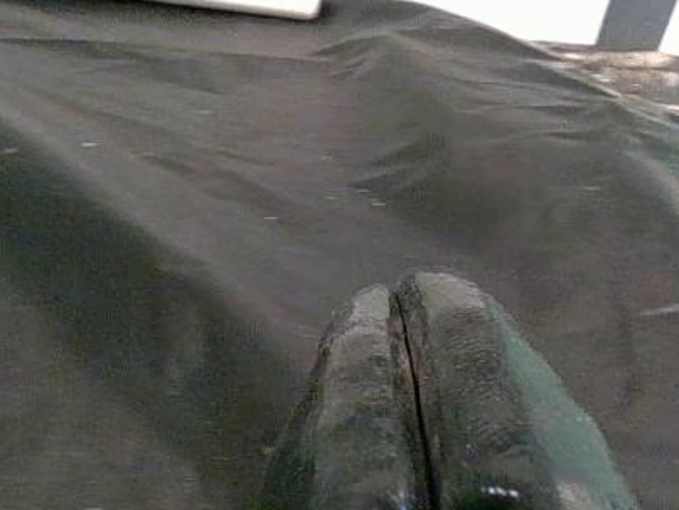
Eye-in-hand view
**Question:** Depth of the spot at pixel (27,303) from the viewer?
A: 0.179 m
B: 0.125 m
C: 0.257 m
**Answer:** A

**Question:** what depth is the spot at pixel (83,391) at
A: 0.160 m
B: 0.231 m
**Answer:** A

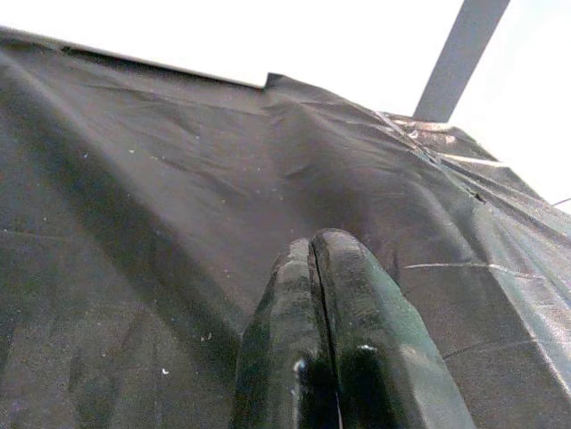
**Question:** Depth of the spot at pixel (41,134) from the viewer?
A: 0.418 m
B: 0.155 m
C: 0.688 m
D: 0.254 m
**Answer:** D

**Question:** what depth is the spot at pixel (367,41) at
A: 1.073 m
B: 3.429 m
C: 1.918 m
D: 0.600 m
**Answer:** D

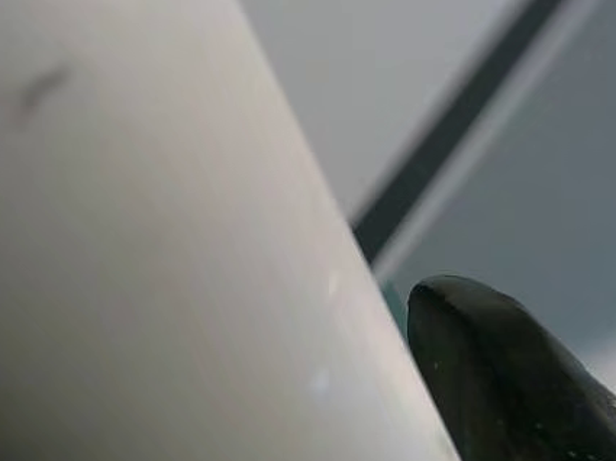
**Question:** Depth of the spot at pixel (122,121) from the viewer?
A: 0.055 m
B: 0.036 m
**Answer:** A

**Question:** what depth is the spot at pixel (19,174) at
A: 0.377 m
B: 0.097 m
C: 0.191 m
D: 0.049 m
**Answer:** D

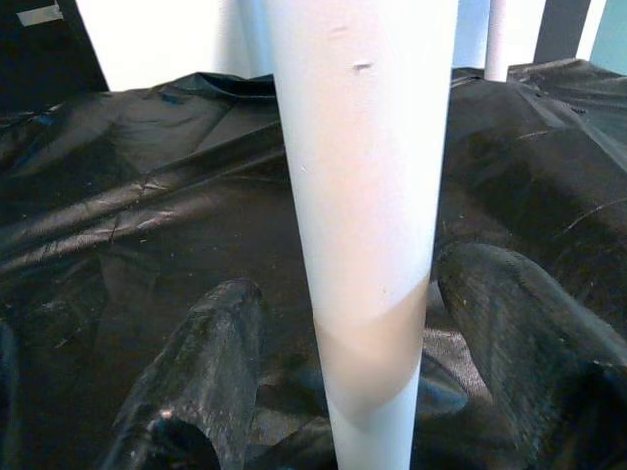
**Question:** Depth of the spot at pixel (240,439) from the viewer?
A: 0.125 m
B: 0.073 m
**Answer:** B

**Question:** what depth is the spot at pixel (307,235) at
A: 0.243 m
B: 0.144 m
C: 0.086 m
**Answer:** C

